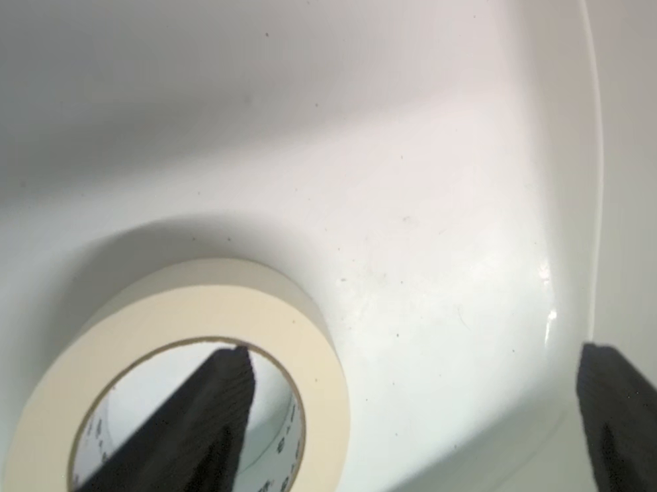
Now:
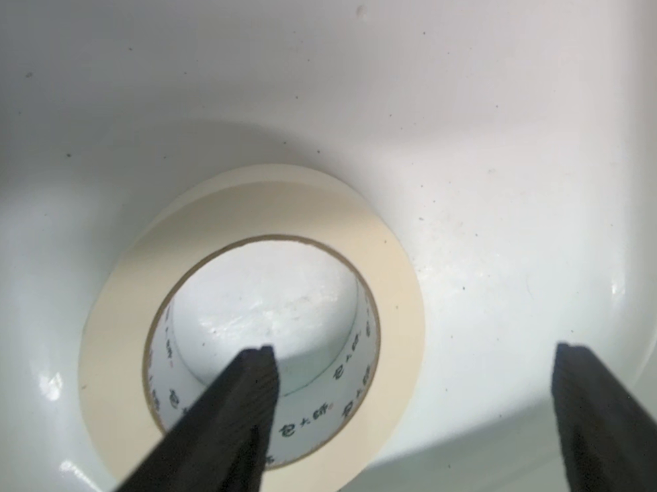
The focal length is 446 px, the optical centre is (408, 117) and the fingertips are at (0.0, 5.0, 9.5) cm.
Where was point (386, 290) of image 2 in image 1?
[304, 368]
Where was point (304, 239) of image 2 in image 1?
[215, 338]
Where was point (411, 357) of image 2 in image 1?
[340, 421]
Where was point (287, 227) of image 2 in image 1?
[196, 331]
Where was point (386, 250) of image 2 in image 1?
[298, 329]
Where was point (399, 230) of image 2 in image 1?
[322, 296]
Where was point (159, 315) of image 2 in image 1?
[82, 430]
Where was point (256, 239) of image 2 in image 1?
[173, 345]
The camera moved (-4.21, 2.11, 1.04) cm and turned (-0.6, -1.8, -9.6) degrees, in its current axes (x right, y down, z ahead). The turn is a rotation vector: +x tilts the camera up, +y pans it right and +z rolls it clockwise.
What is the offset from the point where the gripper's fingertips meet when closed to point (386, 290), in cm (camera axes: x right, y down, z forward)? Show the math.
Same point in image 1: (304, 368)
Lens distortion: small
With the camera's turn undone = (304, 368) rotated by (0.6, 1.8, 9.6) degrees = (280, 341)
Parallax in x = 280 − 386 = -106 px
Pixels from centre = 280 − 408 = -128 px
Depth = (focal length × move right − pixels from centre × move ahead) ÷ parallax = (446 × (-4.21) − (-128) × 1.04) ÷ (-106) = (-1877.66 − (-133.12)) ÷ (-106) = -1744.54 ÷ (-106) = 16.5 cm
Right of the camera ≈ -0.8 cm
Down from the camera ≈ 6.0 cm
Offset = (right, down, depth) − fingertips = (-0.8, 6.0, 16.5) − (0.0, 5.0, 9.5) = (-0.8, 1.0, 7.0) cm
Between the fingers? no
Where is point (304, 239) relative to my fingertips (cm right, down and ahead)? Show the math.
Same point in image 1: (215, 338)
Lens distortion: small
With the camera's turn undone = (215, 338) rotated by (0.6, 1.8, 9.6) degrees = (199, 296)
Parallax in x = 199 − 304 = -105 px
Pixels from centre = 199 − 408 = -209 px
Depth = (focal length × move right − pixels from centre × move ahead) ÷ parallax = (446 × (-4.21) − (-209) × 1.04) ÷ (-105) = (-1877.66 − (-217.36)) ÷ (-105) = -1660.3 ÷ (-105) = 15.8 cm
Right of the camera ≈ -3.7 cm
Down from the camera ≈ 4.1 cm
Offset = (right, down, depth) − fingertips = (-3.7, 4.1, 15.8) − (0.0, 5.0, 9.5) = (-3.7, -0.9, 6.3) cm
Between the fingers? no
